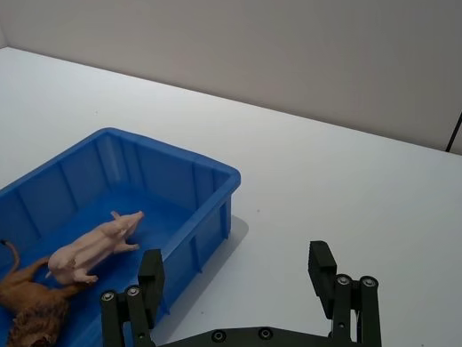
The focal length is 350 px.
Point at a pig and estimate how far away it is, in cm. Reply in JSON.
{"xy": [70, 263], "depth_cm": 28.3}
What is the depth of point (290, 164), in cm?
44.5
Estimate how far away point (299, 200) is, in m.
0.392
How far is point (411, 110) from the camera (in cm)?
45.7
